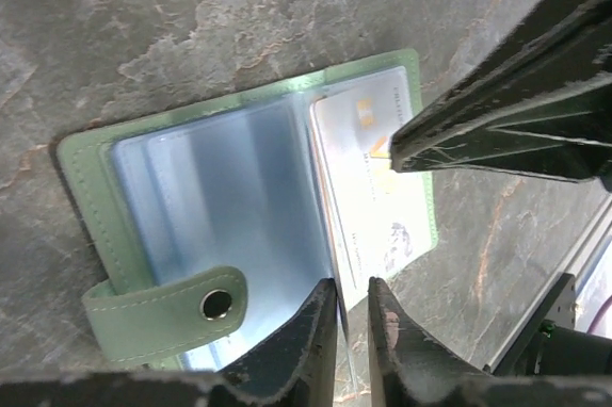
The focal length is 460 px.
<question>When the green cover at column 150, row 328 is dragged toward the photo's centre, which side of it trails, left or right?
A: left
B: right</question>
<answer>A</answer>
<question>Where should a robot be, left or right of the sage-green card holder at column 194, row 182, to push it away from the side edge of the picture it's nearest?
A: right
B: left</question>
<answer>B</answer>
